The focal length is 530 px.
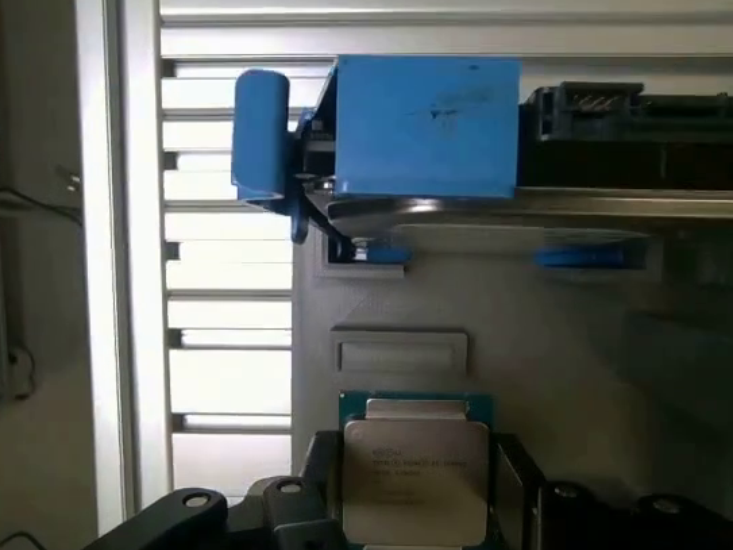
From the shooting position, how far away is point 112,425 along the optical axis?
24.3 cm

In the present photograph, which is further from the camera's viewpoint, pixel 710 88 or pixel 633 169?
pixel 710 88

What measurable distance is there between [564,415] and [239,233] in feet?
0.54

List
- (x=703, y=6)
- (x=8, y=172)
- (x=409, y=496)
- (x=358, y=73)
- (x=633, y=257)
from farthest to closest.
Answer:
(x=8, y=172) > (x=703, y=6) > (x=633, y=257) > (x=409, y=496) > (x=358, y=73)

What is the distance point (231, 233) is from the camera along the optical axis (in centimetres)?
24.0

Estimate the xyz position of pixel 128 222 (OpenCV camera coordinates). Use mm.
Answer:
(-108, -24, 243)

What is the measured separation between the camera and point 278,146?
0.07 meters

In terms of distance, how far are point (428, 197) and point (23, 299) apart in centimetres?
122.5

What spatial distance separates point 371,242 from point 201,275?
0.08 m

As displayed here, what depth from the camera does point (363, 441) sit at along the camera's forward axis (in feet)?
0.45

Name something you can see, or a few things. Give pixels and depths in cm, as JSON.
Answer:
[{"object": "hard drive", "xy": [425, 130], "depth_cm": 7.5}, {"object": "cpu", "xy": [415, 487], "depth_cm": 13.5}]

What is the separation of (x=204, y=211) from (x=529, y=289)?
0.15 m

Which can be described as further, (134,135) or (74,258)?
(74,258)

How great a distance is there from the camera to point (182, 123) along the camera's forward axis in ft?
0.79

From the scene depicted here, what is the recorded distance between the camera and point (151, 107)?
238mm

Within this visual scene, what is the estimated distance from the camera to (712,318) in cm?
22.3

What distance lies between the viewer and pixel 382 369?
0.22 metres

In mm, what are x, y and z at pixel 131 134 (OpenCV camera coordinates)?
(-105, -63, 241)
